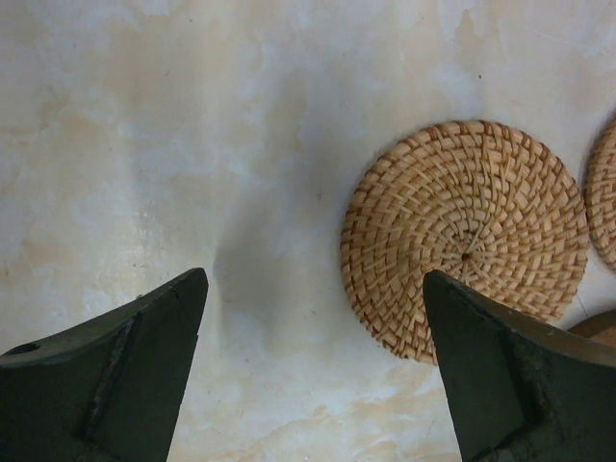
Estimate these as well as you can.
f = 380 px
Need the farther of the spot at x=236, y=131 and the spot at x=98, y=423 from the camera.
the spot at x=236, y=131
farther from camera: the spot at x=63, y=430 or the spot at x=165, y=187?
the spot at x=165, y=187
Looking at this photo, what's the depth of the spot at x=274, y=250? No need to be exact. Say it as you would aloud.
six inches
How far apart are the spot at x=236, y=131 and the spot at x=98, y=423 in real space, point to point? No need to be exact. Say it as you would aloud.
four inches
